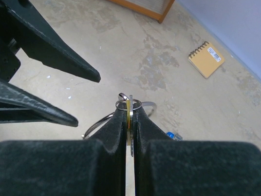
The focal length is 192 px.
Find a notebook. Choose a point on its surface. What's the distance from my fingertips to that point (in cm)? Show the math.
Where the fingertips would meet: at (130, 105), depth ≈ 15.0 cm
Notebook: at (207, 59), depth ≈ 57.1 cm
Forward = object depth − fingertip depth = 57.1 − 15.0 = 42.1 cm
Right of the fingertips ≈ 22.7 cm
Down from the fingertips ≈ -9.4 cm
Total distance = √(forward² + right² + down²) = √(42.1² + 22.7² + (-9.4)²) = 48.7 cm
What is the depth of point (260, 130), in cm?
53.8
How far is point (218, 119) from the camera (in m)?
0.519
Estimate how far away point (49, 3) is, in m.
0.524
